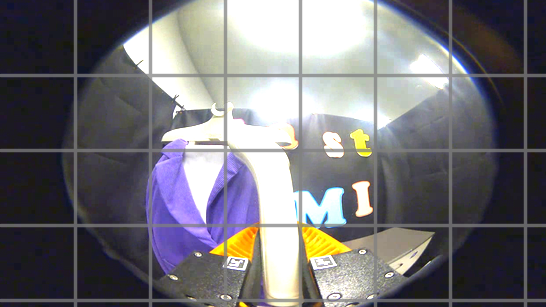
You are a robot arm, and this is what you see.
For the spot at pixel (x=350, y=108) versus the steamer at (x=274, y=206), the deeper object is the spot at pixel (x=350, y=108).
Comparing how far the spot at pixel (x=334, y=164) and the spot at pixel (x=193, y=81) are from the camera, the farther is the spot at pixel (x=193, y=81).
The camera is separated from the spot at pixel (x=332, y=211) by 2.6 ft.
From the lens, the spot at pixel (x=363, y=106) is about 8.5 ft away.
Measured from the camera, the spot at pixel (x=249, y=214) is 0.9 ft away.
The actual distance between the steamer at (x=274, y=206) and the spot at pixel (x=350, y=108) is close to 11.3 ft.
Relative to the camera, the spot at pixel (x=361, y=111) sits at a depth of 9.2 ft.
